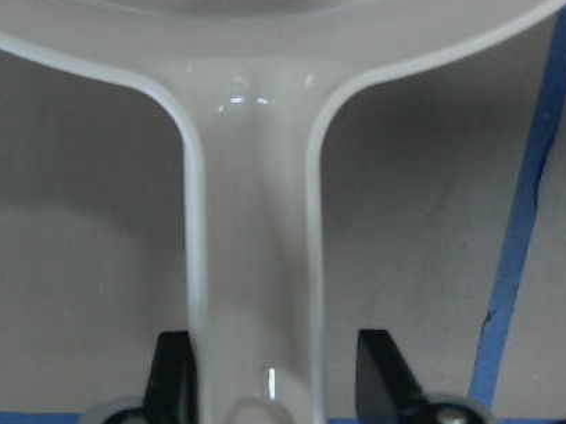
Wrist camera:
Is point (72,118) at less than 40cm from the camera? (yes/no)
yes
Distance, point (65,65) to point (114,358)?
12.6cm
Give me the range from the camera to point (65,65).
13.5cm
What's the camera depth reading for point (114,358)?
22.8cm
